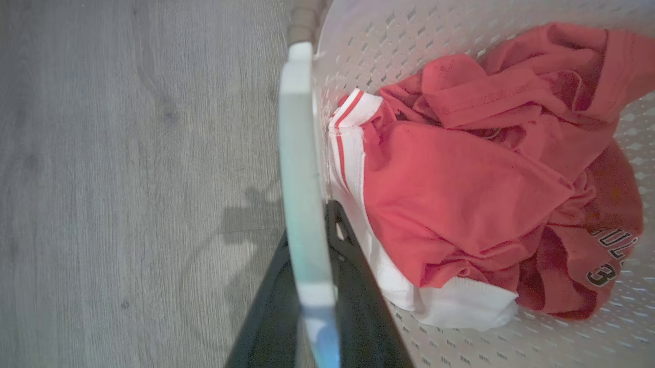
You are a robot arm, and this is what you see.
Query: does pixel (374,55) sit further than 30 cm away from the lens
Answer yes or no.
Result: No.
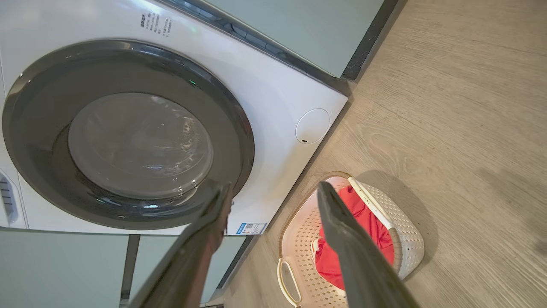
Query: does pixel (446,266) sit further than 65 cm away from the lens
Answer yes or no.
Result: No.
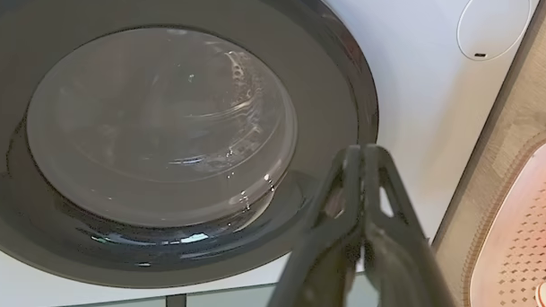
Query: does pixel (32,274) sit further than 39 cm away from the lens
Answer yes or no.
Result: Yes.
